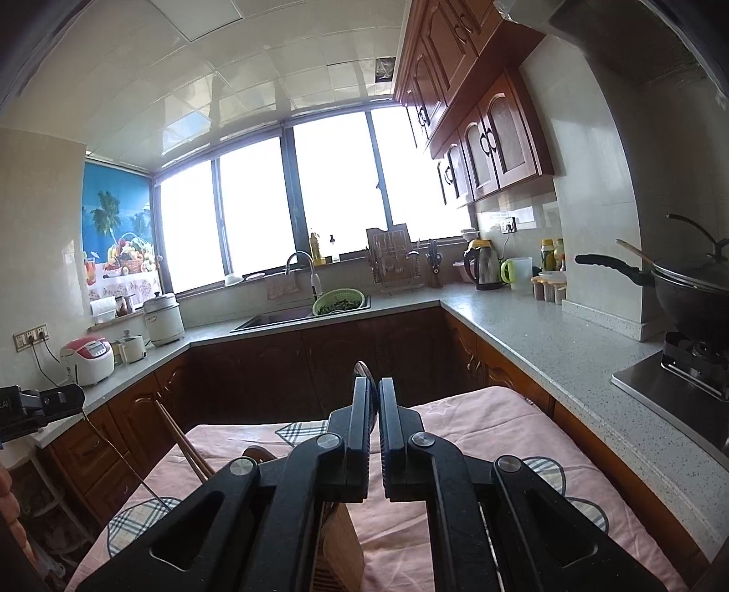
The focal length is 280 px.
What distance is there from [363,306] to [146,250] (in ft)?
6.141

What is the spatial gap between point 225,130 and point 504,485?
8.018 feet

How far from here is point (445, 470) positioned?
62mm

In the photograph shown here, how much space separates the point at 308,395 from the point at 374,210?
4.617 feet

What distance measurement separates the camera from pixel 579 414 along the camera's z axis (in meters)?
0.334

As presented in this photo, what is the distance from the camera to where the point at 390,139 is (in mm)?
1909

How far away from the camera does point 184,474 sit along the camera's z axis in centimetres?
38.8

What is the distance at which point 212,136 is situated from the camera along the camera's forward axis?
163.8 centimetres

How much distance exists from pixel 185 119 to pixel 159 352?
60.65 inches

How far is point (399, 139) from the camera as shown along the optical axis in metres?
1.911

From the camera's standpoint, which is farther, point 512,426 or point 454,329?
point 454,329

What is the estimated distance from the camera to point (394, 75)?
1.450m

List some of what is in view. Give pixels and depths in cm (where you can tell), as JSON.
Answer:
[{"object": "holder", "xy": [339, 542], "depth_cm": 17.6}, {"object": "metal spoon", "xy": [364, 370]}, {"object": "wok", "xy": [697, 291]}]

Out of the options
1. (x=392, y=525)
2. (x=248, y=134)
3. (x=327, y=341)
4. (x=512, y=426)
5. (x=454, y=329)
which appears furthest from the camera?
(x=248, y=134)

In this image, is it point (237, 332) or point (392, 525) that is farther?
point (237, 332)

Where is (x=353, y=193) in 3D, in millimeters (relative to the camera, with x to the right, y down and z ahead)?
(-129, -901, 2005)

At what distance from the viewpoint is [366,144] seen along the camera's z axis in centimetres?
191.3

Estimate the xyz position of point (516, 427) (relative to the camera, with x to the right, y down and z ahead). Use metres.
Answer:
(0.247, 0.195, 0.396)
